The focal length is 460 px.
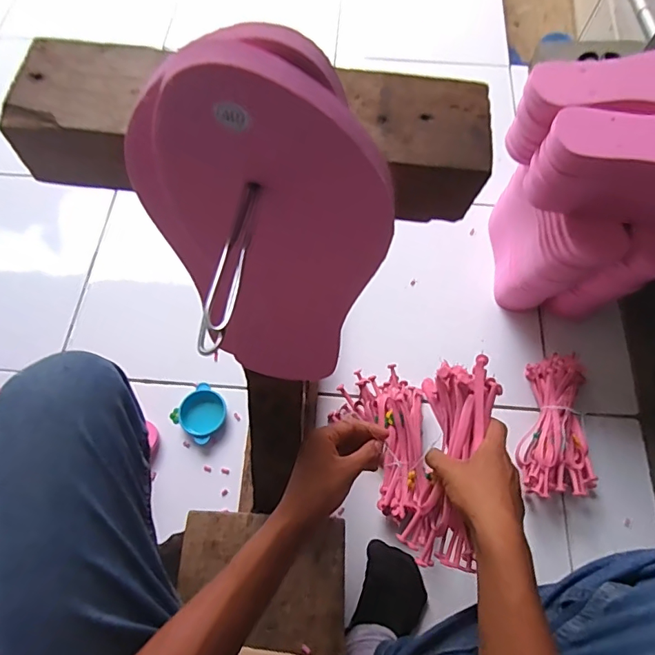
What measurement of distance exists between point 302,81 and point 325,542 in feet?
1.76

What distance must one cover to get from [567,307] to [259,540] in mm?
591

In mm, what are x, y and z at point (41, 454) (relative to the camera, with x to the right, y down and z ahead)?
(-217, 96, 352)

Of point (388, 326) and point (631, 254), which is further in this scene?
point (388, 326)

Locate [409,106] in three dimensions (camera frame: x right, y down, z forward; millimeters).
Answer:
(37, -101, 212)

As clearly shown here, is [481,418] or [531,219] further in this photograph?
[531,219]

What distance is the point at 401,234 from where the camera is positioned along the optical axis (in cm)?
84.3

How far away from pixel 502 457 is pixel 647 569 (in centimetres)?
13.4

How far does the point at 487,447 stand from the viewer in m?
0.46

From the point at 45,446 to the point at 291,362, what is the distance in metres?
0.20

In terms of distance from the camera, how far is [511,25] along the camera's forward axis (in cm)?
131.3

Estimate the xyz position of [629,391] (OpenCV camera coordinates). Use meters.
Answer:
(0.484, 0.102, 0.745)

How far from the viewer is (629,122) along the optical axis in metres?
0.52

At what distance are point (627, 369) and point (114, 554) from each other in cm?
77.0

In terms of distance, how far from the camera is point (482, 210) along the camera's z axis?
2.973 ft

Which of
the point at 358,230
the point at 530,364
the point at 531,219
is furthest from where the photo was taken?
the point at 530,364

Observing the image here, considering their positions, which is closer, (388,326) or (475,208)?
(388,326)

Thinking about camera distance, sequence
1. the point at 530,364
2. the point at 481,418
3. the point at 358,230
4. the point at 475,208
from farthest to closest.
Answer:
the point at 475,208 > the point at 530,364 > the point at 481,418 > the point at 358,230

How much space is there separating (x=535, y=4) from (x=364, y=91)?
1.50 m

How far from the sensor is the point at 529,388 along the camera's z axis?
2.411 feet

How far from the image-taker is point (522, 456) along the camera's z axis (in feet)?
2.23

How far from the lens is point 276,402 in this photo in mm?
504

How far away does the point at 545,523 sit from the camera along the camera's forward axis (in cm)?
66.4
